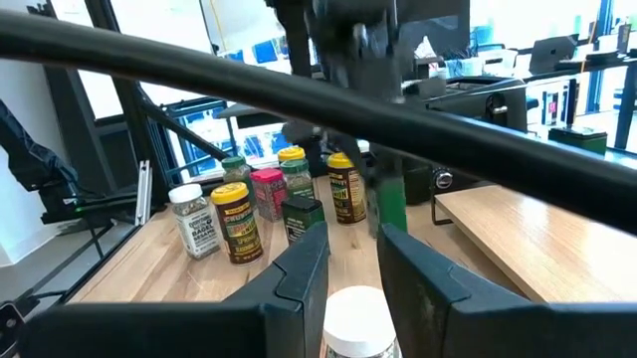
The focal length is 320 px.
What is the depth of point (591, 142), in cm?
36.2
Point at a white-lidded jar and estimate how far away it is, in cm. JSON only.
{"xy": [359, 333], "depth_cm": 17.5}
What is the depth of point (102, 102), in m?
2.257
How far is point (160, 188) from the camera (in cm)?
73.3
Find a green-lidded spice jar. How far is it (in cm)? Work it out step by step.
Position in the image: (295, 168)
Edges: (286, 183), (311, 177)
Size in pixels = √((311 - 286)² + (183 - 177)²) = 26 px
Real size ≈ 4.1 cm
Distance = focal length · real size / size in pixels = 320 · 4.1 / 26 = 50.5 cm
